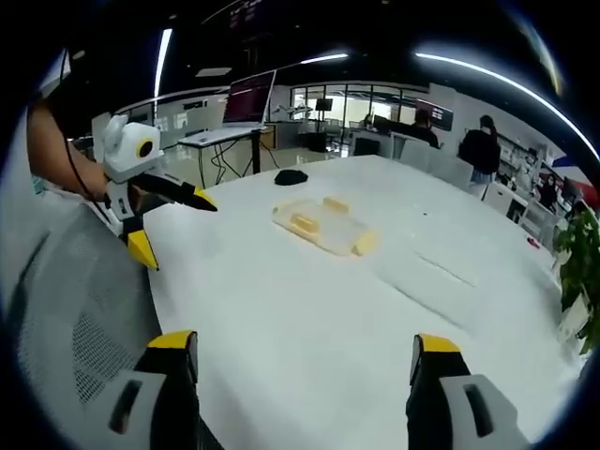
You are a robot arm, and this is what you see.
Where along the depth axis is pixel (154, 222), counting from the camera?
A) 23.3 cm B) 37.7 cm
B) 37.7 cm

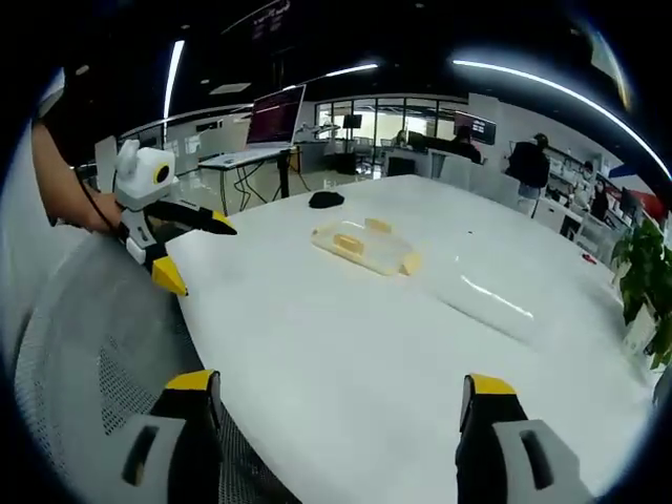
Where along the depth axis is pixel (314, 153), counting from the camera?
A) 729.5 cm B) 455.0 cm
B) 455.0 cm

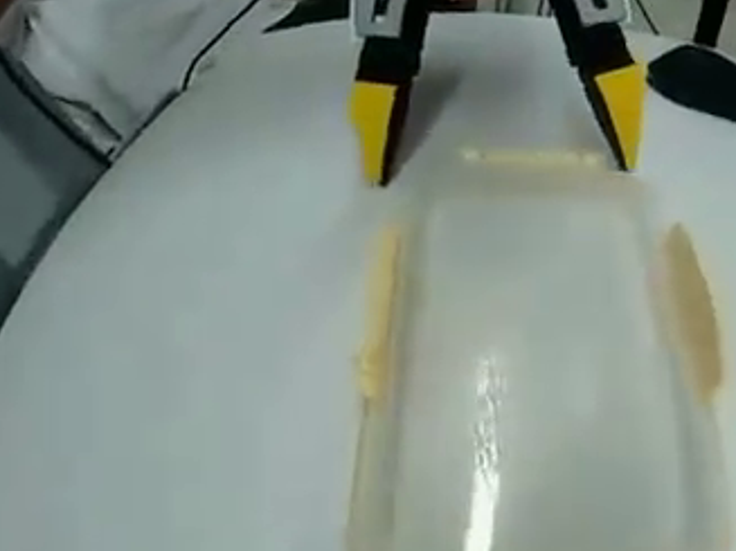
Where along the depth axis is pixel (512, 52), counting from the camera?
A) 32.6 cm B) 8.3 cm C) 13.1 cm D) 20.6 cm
A) 32.6 cm

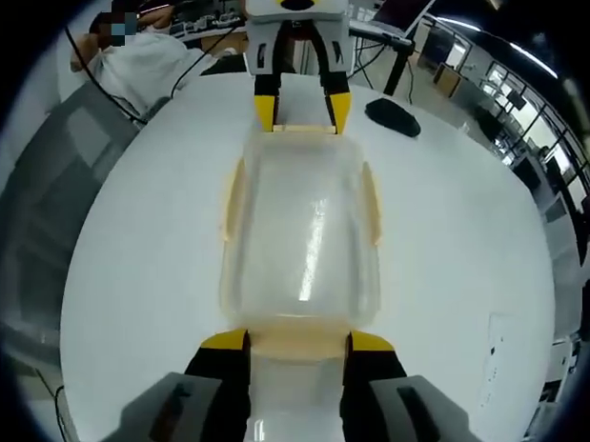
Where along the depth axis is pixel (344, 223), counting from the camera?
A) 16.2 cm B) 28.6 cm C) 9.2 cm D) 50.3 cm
A) 16.2 cm

